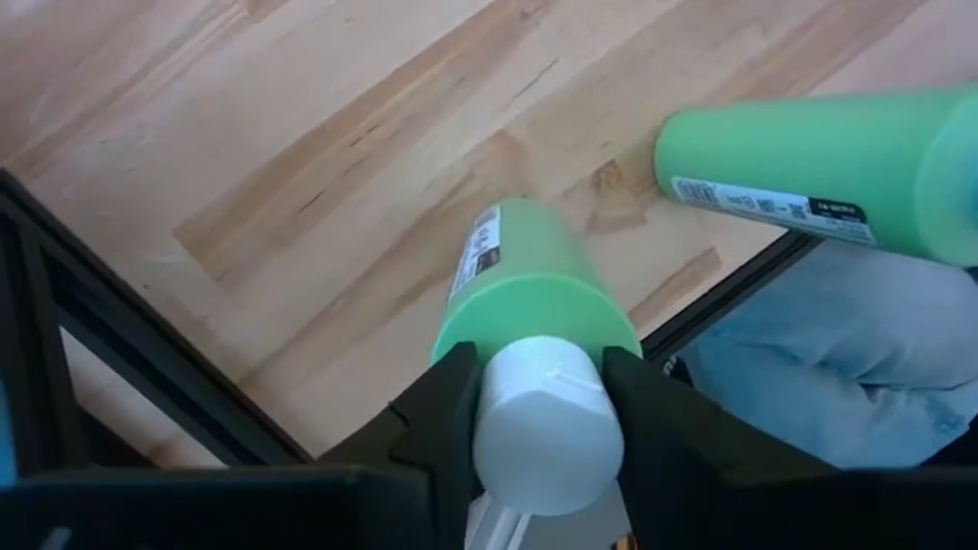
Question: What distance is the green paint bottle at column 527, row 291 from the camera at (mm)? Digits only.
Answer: 106

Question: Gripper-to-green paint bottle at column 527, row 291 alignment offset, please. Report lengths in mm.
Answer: 3 to the left and 17 up

